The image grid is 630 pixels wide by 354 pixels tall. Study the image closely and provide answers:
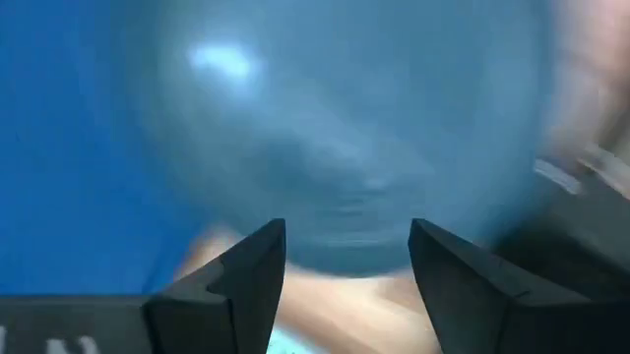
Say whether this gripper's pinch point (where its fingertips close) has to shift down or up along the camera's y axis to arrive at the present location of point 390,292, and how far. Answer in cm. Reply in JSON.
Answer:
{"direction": "down", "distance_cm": 5.9}

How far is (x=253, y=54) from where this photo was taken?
0.682 ft

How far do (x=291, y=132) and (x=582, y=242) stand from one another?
188mm

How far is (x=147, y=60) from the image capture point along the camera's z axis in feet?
0.695

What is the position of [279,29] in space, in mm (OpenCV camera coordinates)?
(-25, -96, 206)

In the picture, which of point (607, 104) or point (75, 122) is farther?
point (75, 122)

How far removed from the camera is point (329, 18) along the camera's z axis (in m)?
0.203

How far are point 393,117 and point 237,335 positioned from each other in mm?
173

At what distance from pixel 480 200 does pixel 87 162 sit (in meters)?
0.269

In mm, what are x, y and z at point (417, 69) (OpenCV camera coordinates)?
(64, -69, 203)

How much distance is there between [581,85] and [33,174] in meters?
0.370

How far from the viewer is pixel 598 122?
19.8 cm

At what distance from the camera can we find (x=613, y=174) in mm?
193

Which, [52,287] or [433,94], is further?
[52,287]

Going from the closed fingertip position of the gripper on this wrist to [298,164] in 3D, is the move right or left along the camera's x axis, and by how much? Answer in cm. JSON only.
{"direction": "left", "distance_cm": 2.3}

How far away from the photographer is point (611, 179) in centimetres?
19.3

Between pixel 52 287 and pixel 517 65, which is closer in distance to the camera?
pixel 517 65

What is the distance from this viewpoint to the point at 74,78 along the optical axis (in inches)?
8.50

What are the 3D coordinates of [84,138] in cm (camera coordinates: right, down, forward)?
(-16.1, -2.8, 21.9)

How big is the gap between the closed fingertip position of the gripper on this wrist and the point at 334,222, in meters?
0.107

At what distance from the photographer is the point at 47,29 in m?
0.214

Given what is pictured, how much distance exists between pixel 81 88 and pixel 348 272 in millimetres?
222

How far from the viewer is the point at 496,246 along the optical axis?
0.684ft

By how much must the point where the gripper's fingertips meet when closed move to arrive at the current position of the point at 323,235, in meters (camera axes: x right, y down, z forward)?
(-0.006, 0.020, 0.108)

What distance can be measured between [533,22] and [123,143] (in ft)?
0.910
